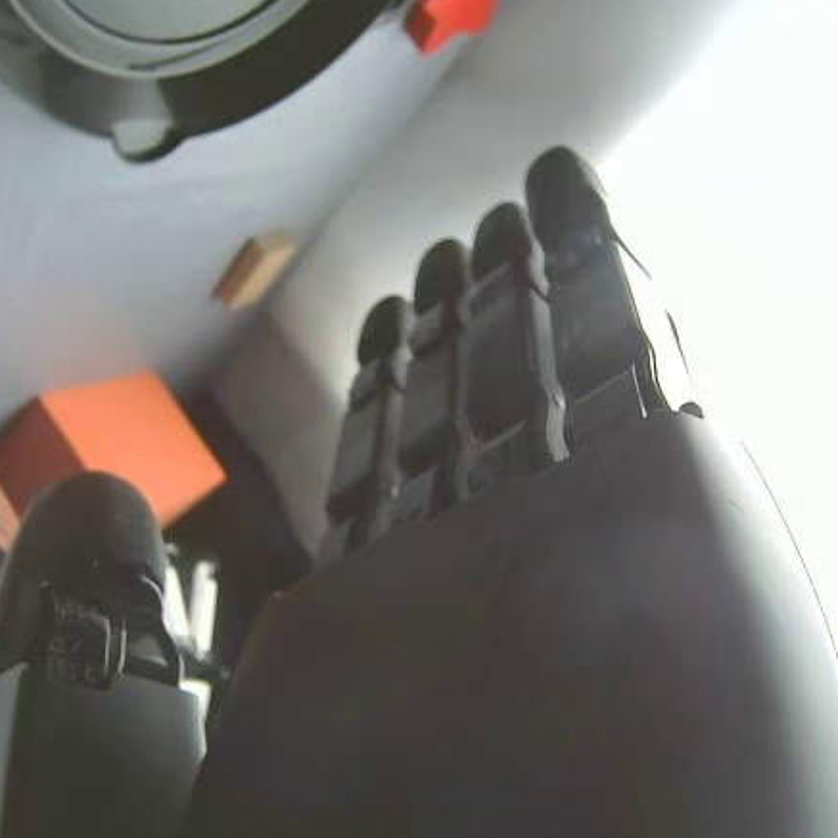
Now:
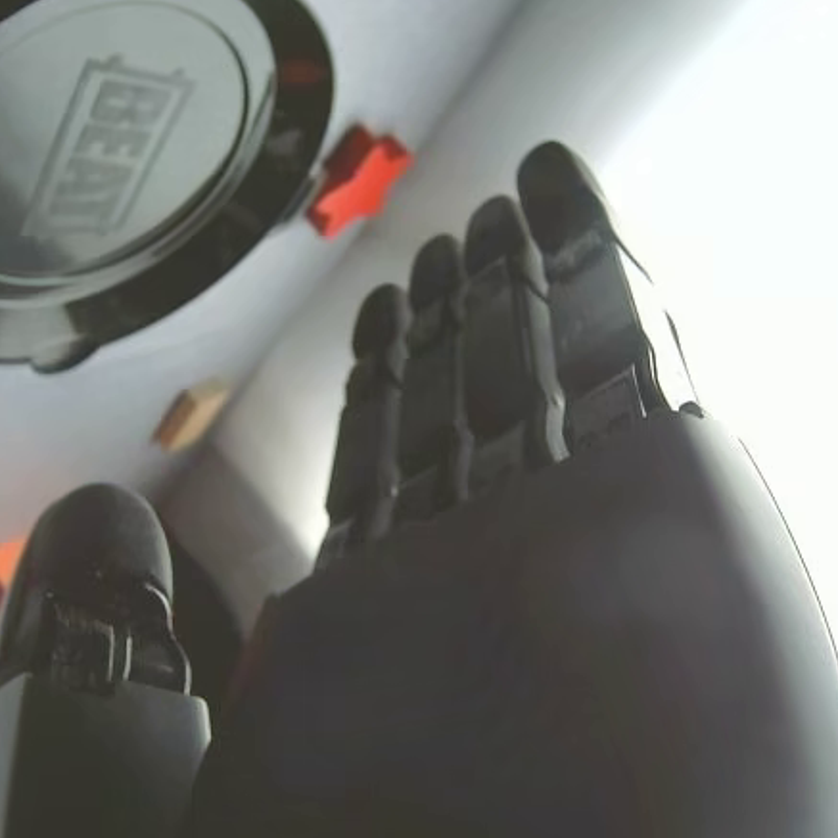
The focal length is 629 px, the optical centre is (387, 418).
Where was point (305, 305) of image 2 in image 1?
[383, 151]
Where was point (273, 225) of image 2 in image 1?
[380, 13]
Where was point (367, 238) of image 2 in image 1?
[460, 72]
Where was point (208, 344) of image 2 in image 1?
[282, 180]
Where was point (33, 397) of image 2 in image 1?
[108, 209]
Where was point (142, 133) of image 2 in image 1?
out of view
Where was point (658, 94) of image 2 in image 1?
out of view
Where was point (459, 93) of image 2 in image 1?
out of view
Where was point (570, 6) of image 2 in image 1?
out of view
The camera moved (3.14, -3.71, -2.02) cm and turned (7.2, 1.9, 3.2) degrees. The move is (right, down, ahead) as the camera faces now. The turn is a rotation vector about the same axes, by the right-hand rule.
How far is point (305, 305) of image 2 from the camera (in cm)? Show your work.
In image 1: (383, 151)
Lens distortion: small
With the camera's turn undone = (383, 151) rotated by (-7.2, -1.9, -3.2) degrees = (351, 241)
Parallax in y = 241 - 305 = -64 px
Pixels from centre = 241 - 418 = -177 px
Depth = (focal length × move down - pixels from centre × move ahead) / parallax = (629 × (-3.71) - (-177) × (-2.02)) / (-64) = (-2333.59 - 357.54) / (-64) = -2691.13 / (-64) = 42.0 cm
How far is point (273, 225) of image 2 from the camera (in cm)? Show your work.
In image 1: (380, 13)
Lens distortion: small
With the camera's turn undone = (380, 13) rotated by (-7.2, -1.9, -3.2) degrees = (341, 118)
Parallax in y = 118 - 225 = -107 px
Pixels from centre = 118 - 418 = -300 px
Depth = (focal length × move down - pixels from centre × move ahead) / parallax = (629 × (-3.71) - (-300) × (-2.02)) / (-107) = (-2333.59 - 606) / (-107) = -2939.59 / (-107) = 27.5 cm
